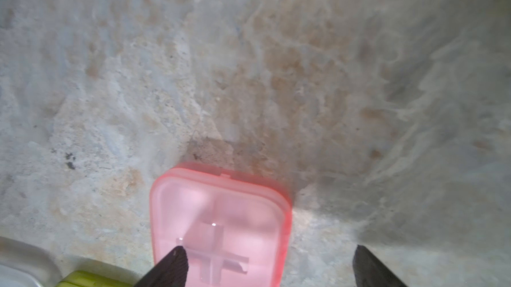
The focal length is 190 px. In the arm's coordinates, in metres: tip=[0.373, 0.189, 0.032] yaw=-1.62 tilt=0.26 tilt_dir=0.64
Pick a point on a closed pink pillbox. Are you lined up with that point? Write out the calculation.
Closed pink pillbox: pixel (220, 224)
Spot straight below the gripper: (268, 248)
Error right in the image ≈ -0.026 m
Error up in the image ≈ 0.010 m
Image right, in the arm's axes = (cos(yaw), sin(yaw)) = (cos(-1.62), sin(-1.62)) = (-0.049, -0.999)
Image up, in the arm's axes = (-sin(yaw), cos(yaw)) = (0.999, -0.049)
Move = error right × image right + error up × image up = -0.026 × (-0.049, -0.999) + 0.010 × (0.999, -0.049) = (0.011, 0.025) m
New position = tip + move = (0.373, 0.189) + (0.011, 0.025) = (0.384, 0.214) m
Length of the move = √(0.011² + 0.025²) = 0.027 m
Lined up (within 0.02 m)? 0.027 ≥ 0.02, so no
